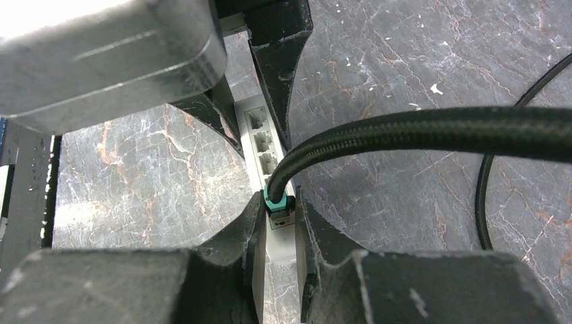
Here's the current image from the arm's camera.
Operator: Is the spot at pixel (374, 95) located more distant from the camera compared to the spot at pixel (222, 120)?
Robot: Yes.
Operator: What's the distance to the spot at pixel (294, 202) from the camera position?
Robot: About 13.6 cm.
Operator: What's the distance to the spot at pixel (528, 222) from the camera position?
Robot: About 20.3 cm.
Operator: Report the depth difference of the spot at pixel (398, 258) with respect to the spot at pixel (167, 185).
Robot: About -22.0 cm.
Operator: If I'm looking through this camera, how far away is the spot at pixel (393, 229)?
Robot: About 21.5 cm.
